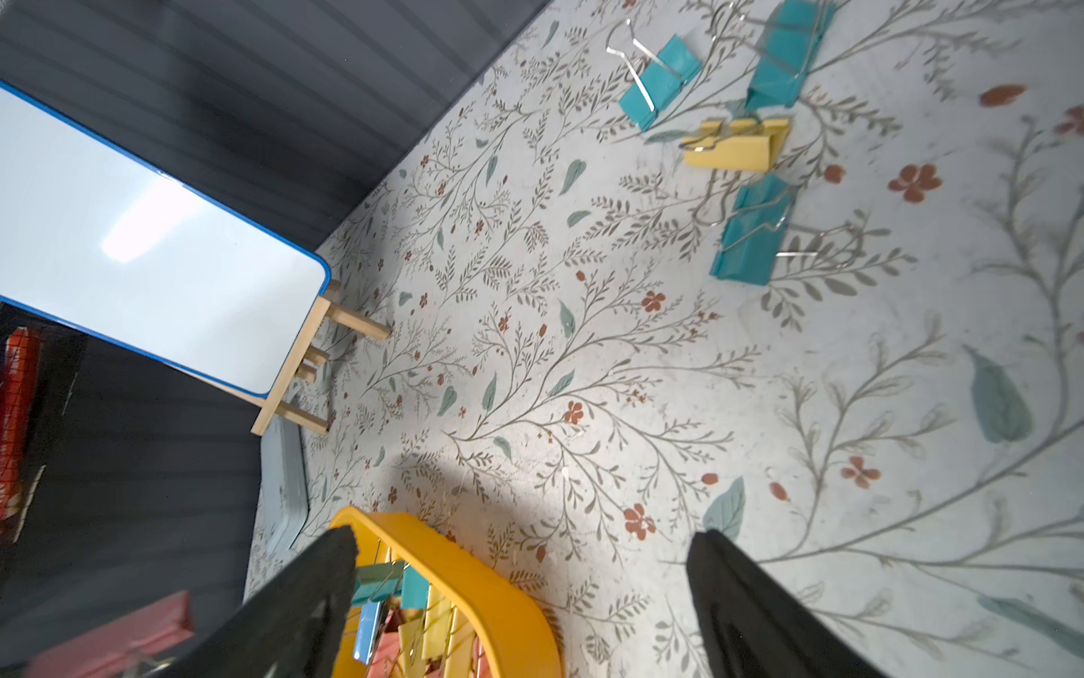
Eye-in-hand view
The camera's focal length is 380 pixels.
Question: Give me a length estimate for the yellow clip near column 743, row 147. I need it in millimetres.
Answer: 55 mm

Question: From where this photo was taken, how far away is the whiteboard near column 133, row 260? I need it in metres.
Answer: 0.384 m

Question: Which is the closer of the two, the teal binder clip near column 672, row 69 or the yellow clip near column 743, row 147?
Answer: the yellow clip

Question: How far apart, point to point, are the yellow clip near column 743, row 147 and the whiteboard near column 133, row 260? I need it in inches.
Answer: 21.5 in

